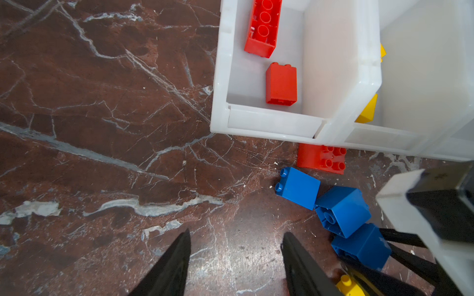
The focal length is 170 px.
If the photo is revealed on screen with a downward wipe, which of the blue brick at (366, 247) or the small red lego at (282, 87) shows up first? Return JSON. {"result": "the small red lego"}
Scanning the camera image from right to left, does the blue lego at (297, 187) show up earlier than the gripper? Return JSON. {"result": "yes"}
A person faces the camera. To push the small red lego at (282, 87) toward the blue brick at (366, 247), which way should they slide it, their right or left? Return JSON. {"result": "left"}
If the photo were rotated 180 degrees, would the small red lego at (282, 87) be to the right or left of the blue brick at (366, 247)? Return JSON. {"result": "right"}
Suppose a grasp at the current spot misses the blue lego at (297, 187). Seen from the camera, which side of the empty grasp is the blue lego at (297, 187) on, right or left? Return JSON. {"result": "right"}
